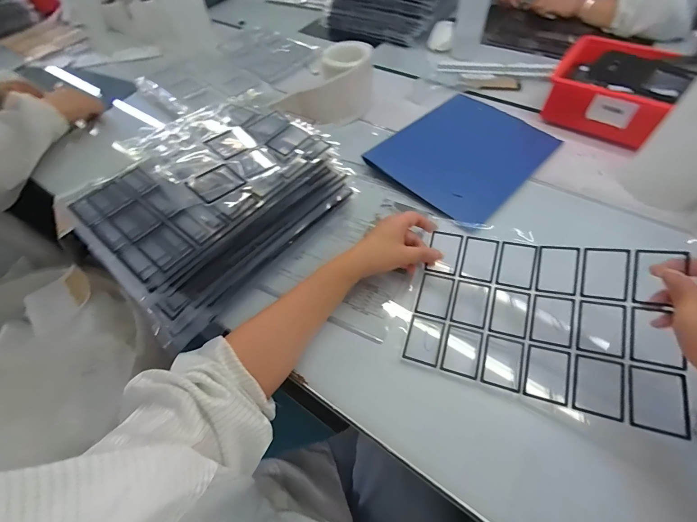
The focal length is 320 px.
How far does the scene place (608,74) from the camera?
61.3cm

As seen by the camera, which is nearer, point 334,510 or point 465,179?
point 334,510

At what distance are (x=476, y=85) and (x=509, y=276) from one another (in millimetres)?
545

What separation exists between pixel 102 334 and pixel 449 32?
1.129 m

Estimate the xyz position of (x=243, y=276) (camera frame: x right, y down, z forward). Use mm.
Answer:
(-140, 20, 429)

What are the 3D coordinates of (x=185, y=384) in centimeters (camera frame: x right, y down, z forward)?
(-14.7, 11.2, 28.9)

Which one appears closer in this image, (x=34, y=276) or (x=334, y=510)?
(x=334, y=510)

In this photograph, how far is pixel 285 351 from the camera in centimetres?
37.1

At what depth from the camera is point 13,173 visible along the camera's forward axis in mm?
606

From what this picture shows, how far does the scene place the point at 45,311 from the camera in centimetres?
74.9

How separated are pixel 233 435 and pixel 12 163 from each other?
2.329 feet

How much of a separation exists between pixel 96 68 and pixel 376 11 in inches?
31.38

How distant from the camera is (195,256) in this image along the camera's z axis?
365 millimetres

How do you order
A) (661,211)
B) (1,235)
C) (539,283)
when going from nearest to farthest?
(539,283), (661,211), (1,235)

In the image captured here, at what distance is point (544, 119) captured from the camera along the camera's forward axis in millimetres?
658

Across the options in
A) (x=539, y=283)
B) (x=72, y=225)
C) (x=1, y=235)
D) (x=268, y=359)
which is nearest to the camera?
(x=268, y=359)

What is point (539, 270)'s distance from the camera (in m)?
0.409

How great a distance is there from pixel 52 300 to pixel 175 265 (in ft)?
2.137

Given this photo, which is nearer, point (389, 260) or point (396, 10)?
point (389, 260)

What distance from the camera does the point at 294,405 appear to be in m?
0.581

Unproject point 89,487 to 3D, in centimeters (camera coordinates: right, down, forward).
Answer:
(-14.5, 12.7, 17.9)

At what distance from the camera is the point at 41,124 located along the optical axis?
620 mm

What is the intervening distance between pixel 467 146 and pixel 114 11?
3.866 ft
